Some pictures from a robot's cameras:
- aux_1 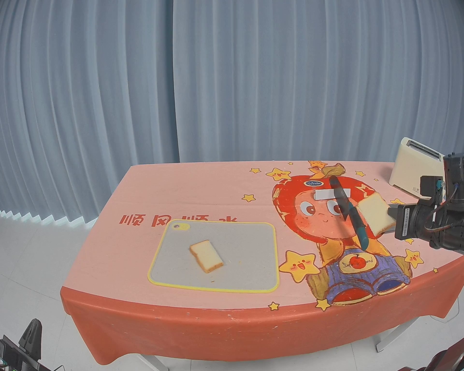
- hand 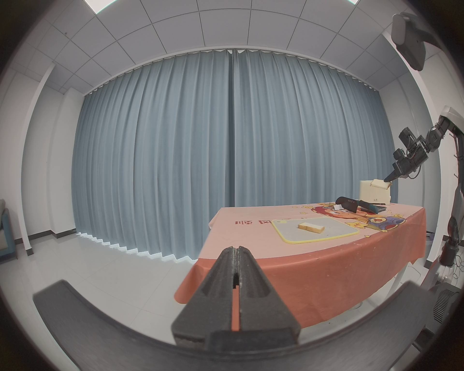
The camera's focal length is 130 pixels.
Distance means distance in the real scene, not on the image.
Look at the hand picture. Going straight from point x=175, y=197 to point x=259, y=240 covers 122 centimetres.
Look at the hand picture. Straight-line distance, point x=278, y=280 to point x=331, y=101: 211 centimetres.
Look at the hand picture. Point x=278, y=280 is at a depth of 19 centimetres.
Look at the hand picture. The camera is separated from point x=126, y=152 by 130 centimetres.
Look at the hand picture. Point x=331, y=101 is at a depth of 124 centimetres.
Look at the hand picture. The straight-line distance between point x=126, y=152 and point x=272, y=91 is 199 centimetres.
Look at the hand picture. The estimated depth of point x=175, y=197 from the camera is 132 centimetres.
